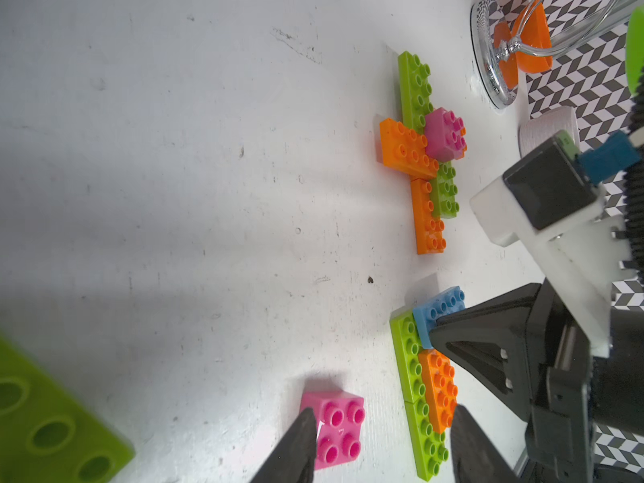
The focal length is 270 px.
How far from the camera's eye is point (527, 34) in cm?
41.9

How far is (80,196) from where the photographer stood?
0.11 meters

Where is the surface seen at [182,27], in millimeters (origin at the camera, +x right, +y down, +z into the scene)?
(-62, -92, 143)

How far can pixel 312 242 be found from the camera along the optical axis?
0.559ft

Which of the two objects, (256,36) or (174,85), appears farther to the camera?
(256,36)

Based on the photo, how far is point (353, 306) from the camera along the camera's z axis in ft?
0.60

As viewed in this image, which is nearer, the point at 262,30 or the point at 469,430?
the point at 469,430

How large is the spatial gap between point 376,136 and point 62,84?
0.17 m

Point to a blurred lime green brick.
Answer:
[23, 409]

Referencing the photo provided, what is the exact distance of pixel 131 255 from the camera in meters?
0.12

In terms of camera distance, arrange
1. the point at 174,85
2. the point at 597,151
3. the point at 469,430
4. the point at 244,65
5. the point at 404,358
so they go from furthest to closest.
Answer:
1. the point at 404,358
2. the point at 244,65
3. the point at 174,85
4. the point at 597,151
5. the point at 469,430

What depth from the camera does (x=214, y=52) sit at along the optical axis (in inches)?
5.92

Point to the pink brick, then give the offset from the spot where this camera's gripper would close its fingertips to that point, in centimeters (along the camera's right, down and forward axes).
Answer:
(339, 430), offset (-0.6, 4.3, 5.5)

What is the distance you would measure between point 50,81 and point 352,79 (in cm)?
16.5

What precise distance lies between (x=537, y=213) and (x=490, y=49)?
39.2 centimetres

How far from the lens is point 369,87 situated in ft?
0.72

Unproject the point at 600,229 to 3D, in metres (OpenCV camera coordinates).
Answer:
(0.121, -0.006, 0.099)

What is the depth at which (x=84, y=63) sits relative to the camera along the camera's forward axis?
121 millimetres

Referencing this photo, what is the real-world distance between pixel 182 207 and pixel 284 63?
0.344 ft
